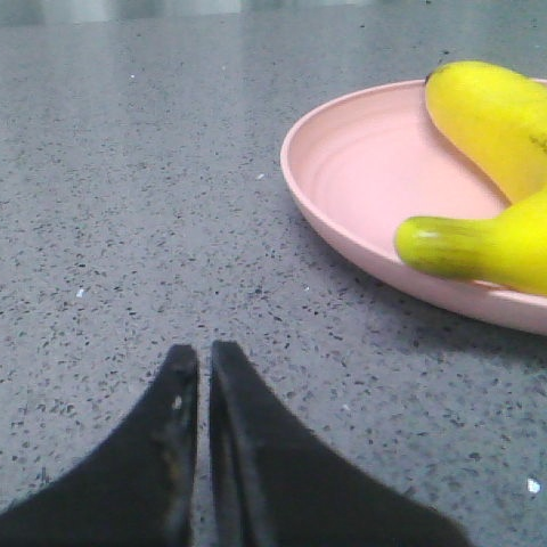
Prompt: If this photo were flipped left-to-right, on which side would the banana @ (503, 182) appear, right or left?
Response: Left.

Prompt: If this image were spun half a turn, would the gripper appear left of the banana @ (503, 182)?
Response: No.

